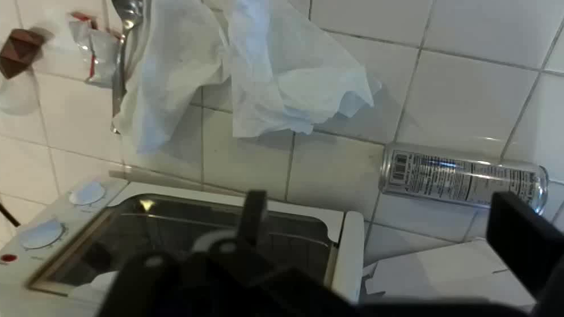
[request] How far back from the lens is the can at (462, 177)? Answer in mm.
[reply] 421mm
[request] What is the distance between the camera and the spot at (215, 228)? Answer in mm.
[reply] 504mm
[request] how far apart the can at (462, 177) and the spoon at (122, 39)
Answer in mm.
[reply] 395mm
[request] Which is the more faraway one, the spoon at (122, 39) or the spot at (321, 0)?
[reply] the spoon at (122, 39)
